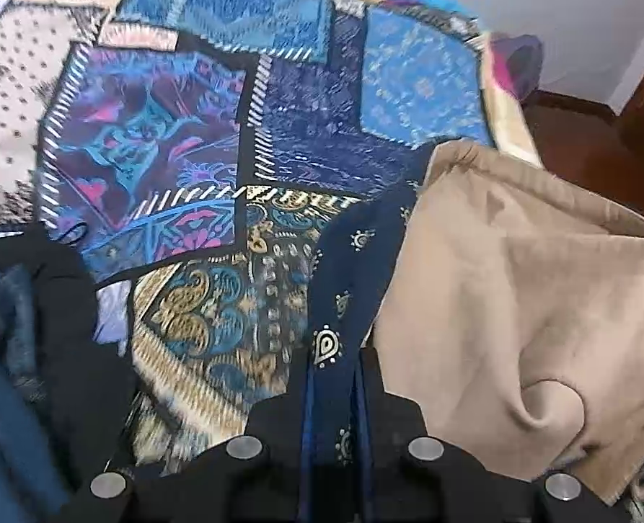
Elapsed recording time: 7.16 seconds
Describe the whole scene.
A colourful patchwork cover is spread out, with a beige piece of fabric lying on the right and dark clothing on the left. Black gripper parts reach in from the bottom, with a strip of navy patterned fabric between them. A bit of brown floor and a pale wall show at the top right.
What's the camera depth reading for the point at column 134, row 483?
It's 7.0 centimeters away.
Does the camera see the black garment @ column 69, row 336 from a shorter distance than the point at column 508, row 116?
yes
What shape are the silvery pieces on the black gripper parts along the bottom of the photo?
They are round, like flat discs.
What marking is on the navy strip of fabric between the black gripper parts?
It has small pale paisley-like motifs scattered on it.
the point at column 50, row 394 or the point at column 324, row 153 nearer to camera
The point at column 50, row 394 is nearer the lens.
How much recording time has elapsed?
The elapsed recording time is 7.16 seconds.
